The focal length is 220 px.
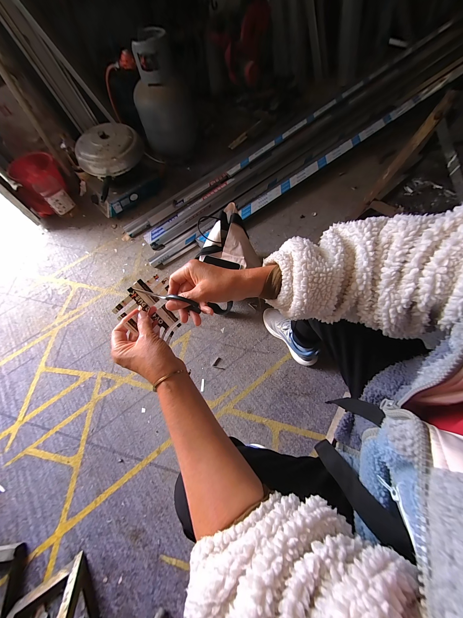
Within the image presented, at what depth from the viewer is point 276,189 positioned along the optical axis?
1.152m

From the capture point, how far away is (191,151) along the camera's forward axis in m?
1.447

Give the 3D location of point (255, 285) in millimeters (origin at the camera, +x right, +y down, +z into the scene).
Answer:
(36, -36, 327)

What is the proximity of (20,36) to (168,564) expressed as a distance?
2179 millimetres

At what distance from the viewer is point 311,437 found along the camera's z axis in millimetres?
703

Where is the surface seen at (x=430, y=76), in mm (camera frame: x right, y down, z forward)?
(1195, -1397, 1293)

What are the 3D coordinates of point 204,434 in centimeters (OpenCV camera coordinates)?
(-3.3, 15.3, 26.3)

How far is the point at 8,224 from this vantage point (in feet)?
4.044

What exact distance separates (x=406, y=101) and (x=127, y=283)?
187.7 centimetres

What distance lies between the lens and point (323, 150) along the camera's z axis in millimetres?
1221

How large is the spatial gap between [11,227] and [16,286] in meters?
0.471

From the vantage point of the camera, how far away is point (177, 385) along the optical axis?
28.5cm

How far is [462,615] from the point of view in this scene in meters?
0.091

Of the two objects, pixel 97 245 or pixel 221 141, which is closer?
pixel 97 245

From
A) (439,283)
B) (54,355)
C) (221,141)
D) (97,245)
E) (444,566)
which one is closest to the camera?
(444,566)

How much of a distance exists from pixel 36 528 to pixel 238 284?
3.111 ft

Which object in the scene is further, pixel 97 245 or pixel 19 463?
pixel 97 245

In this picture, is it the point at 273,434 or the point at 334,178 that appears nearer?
the point at 273,434

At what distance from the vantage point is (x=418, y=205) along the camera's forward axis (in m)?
1.042

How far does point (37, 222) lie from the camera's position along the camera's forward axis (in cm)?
118.0

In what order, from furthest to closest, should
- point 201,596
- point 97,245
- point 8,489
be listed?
point 97,245 → point 8,489 → point 201,596

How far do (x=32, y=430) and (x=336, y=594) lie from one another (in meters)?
1.008

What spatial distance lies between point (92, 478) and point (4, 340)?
698mm
